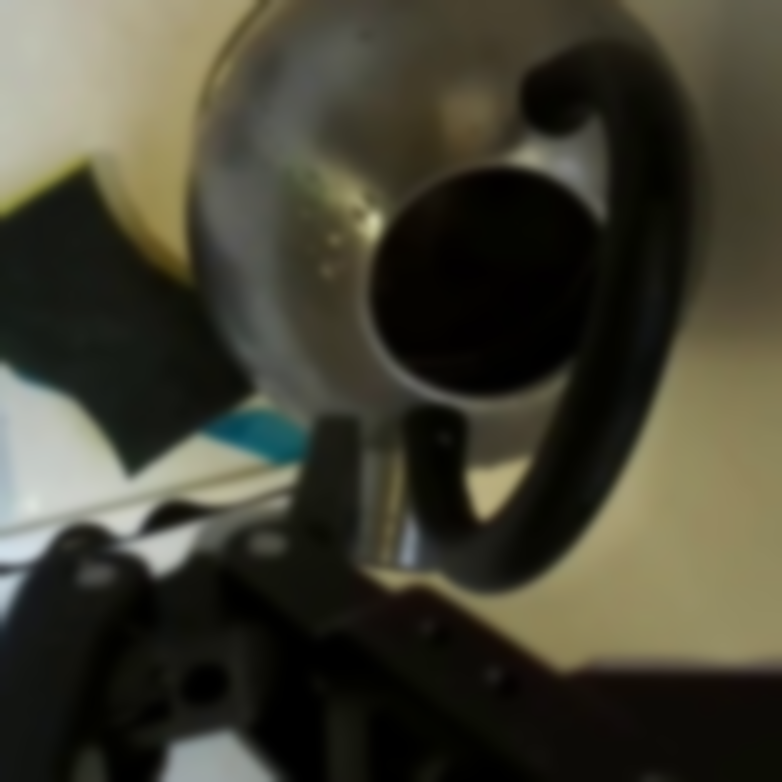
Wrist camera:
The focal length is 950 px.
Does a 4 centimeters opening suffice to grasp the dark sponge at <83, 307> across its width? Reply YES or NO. NO
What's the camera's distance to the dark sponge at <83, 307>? around 36.8 centimeters
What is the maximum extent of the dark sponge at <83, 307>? around 11.3 centimeters
